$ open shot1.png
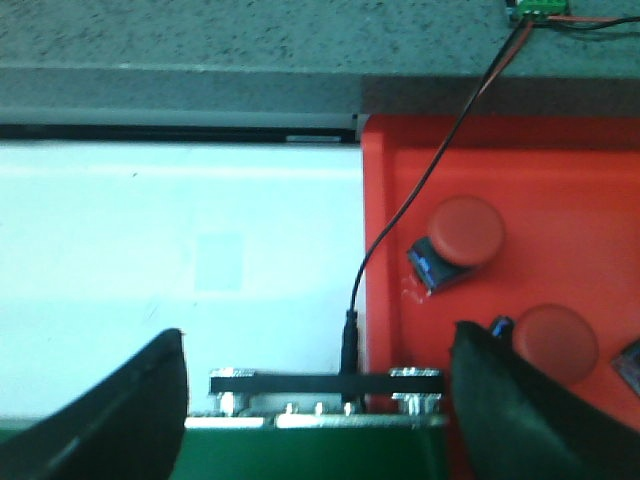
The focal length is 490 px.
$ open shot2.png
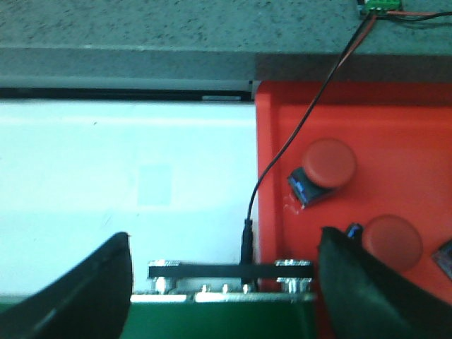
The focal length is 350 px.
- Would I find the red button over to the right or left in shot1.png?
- right
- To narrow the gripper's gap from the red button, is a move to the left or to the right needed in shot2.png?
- right
